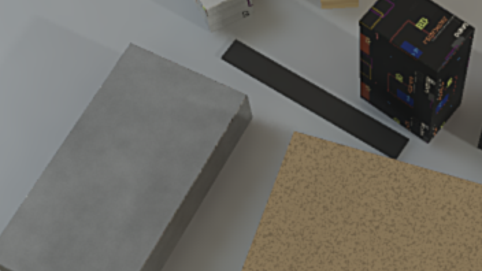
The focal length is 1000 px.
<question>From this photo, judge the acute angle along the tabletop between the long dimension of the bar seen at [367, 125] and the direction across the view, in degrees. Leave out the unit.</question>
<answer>36</answer>
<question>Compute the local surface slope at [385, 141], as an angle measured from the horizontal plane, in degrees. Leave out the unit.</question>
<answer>1</answer>
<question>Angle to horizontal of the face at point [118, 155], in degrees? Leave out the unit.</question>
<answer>0</answer>
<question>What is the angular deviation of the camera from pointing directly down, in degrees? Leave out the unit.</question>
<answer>26</answer>
